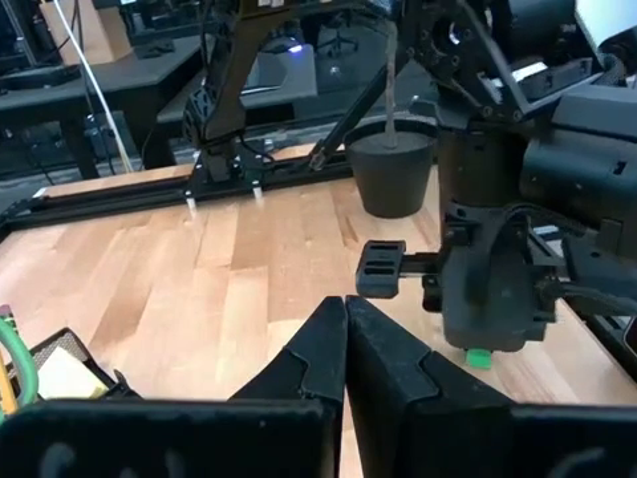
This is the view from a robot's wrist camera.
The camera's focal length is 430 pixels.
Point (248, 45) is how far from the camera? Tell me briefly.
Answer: It's about 18.0 in away.
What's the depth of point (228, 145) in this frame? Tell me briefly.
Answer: I'd estimate 26.4 in.
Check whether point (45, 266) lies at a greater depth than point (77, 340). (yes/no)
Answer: Yes
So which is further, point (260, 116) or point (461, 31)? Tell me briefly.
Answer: My answer is point (260, 116).
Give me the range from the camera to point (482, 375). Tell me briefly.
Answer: The depth is 14.1 in.
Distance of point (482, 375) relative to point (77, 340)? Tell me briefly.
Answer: Straight line: 14.3 in.
